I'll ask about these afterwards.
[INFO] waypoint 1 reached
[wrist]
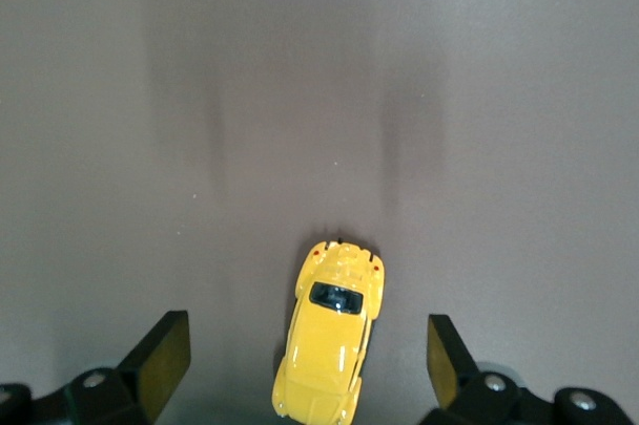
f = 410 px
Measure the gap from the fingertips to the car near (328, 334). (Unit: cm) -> 4.5 centimeters
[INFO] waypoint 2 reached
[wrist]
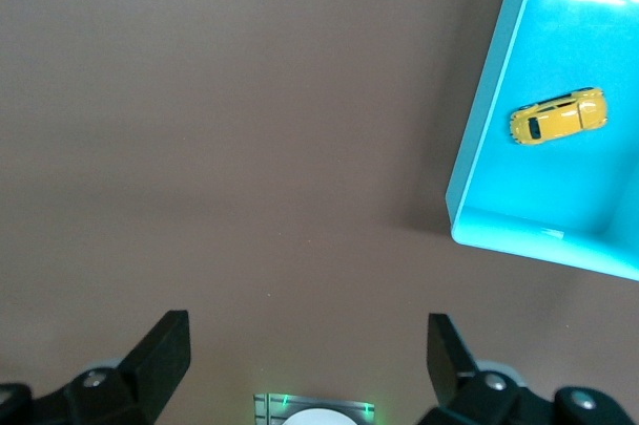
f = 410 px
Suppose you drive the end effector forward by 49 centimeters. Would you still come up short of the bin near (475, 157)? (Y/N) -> N
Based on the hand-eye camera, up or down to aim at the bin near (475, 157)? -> Up
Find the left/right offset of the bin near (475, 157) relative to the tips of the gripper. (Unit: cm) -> 15.6 centimeters right
